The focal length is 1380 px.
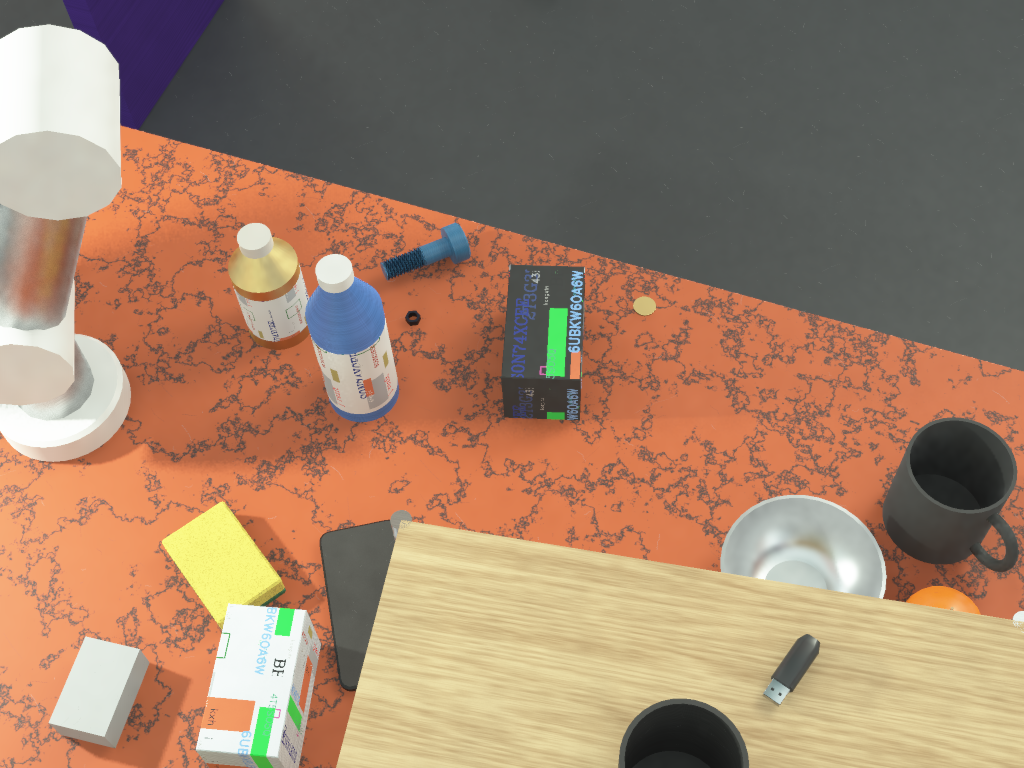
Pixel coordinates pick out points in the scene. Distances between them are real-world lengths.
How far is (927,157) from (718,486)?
47.42 inches

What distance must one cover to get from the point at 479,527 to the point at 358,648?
0.493ft

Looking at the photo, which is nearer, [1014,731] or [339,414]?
[1014,731]

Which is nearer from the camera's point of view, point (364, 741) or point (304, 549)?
point (364, 741)

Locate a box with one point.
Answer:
(260, 689)

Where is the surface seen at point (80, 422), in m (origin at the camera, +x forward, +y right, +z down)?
(1.235, -0.387, 0.035)

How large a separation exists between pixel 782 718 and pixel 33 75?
2.138 ft

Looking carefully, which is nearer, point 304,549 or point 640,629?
point 640,629

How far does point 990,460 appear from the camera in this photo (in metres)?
1.15

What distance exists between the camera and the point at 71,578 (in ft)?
3.92

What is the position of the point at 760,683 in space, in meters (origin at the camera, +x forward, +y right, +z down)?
(0.844, 0.152, 0.184)

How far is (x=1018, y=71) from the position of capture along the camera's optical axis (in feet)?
7.58

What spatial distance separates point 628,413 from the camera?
1.26 m

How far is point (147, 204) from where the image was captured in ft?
4.62

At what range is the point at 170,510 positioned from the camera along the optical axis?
1.23 meters

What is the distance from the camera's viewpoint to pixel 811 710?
834 millimetres

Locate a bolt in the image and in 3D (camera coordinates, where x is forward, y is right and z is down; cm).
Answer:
(430, 253), at (132.9, -7.9, -12.6)

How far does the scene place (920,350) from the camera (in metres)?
1.28

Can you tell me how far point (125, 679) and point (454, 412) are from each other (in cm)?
36.9
